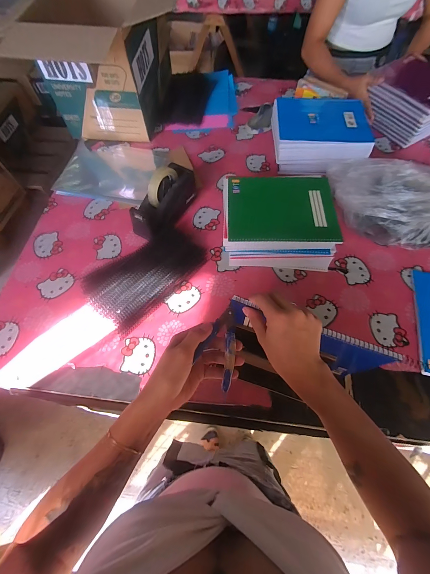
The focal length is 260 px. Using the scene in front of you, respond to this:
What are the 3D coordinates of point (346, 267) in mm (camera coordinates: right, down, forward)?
(334, -50, 667)

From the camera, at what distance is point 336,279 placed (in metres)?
0.650

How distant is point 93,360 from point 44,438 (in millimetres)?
1118

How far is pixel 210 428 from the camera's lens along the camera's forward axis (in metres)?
1.319

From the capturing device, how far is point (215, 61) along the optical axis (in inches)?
80.74

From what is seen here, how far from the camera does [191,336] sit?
345 millimetres

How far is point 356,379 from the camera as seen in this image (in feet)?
1.771

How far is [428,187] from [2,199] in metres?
2.202

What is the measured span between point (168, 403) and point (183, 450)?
359 mm

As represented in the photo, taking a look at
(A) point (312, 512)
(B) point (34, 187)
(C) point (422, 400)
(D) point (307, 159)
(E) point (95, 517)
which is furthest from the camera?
(B) point (34, 187)

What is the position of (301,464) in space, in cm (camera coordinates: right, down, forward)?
(40.9, 84.1, 124.6)

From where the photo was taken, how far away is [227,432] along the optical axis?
131.3cm

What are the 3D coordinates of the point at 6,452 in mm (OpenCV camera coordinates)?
(-1014, 805, 1277)

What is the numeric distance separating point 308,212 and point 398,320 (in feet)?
1.055

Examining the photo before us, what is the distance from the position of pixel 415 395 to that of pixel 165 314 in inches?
21.80

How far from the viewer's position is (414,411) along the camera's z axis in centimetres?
52.3

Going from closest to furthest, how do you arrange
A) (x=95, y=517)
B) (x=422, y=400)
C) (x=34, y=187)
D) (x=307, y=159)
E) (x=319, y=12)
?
(x=95, y=517)
(x=422, y=400)
(x=307, y=159)
(x=319, y=12)
(x=34, y=187)

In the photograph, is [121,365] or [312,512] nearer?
[121,365]

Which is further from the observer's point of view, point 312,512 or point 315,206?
point 312,512

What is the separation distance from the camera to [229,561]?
0.226m

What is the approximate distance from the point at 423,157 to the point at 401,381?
74.8 centimetres

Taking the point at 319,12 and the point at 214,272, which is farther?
the point at 319,12

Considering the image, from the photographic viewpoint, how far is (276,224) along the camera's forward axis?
0.607 meters
